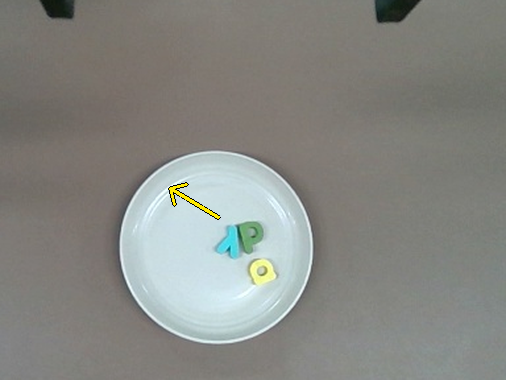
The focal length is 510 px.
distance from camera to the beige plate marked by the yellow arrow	55.3 cm
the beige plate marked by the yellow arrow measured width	19.9 cm
